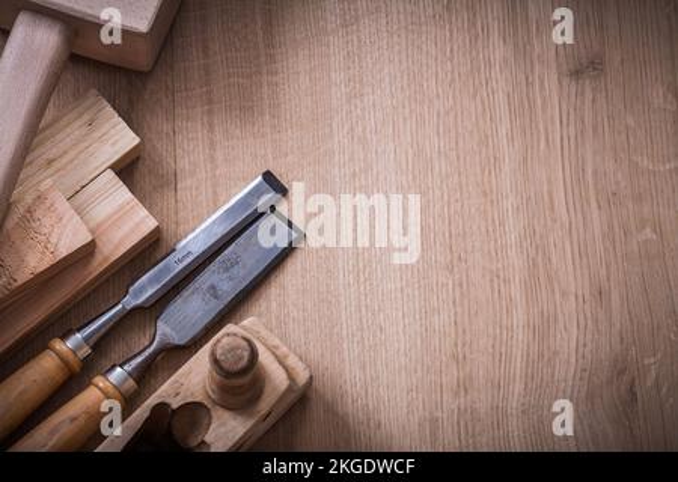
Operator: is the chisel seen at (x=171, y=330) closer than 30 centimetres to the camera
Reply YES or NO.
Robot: NO
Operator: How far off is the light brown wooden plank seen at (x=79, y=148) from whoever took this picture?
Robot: about 66.7 centimetres
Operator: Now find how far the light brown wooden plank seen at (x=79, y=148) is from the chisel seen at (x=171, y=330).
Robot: about 12.0 centimetres
